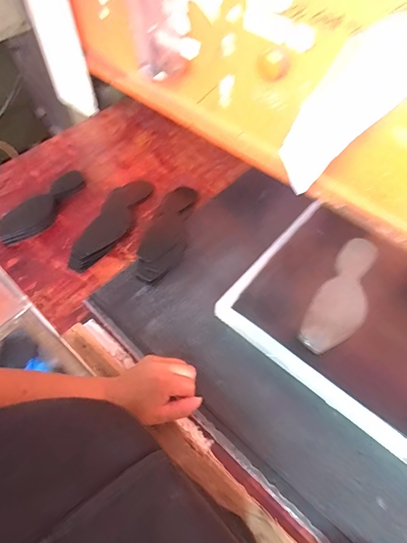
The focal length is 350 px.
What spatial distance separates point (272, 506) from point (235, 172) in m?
0.550

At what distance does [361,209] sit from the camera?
19.60 inches

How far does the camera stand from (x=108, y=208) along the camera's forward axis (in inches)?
24.58

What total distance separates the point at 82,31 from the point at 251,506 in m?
0.855

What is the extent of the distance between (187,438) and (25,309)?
538 mm

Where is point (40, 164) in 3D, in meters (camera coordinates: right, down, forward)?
(-0.342, -0.225, 0.724)

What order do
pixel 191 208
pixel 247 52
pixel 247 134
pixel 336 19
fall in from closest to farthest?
pixel 336 19
pixel 247 52
pixel 247 134
pixel 191 208

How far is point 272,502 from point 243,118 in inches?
21.18

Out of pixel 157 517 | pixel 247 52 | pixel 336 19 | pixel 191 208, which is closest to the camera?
pixel 157 517

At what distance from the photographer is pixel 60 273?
0.571 meters

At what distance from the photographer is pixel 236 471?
1.353 ft

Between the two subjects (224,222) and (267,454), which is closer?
(267,454)

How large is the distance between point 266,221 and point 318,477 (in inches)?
15.45

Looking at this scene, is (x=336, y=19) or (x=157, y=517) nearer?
(x=157, y=517)

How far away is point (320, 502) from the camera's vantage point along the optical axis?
388 mm

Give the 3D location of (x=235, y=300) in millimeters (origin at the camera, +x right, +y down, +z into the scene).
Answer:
(45, 41, 491)

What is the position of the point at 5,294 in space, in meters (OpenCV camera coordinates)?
(-0.463, 0.053, 0.807)

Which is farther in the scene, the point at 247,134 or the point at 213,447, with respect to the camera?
the point at 247,134

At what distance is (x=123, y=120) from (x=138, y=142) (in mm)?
88

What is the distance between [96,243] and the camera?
1.921 feet

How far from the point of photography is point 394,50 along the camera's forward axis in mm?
351

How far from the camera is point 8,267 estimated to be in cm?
58.1

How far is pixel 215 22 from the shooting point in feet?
1.604
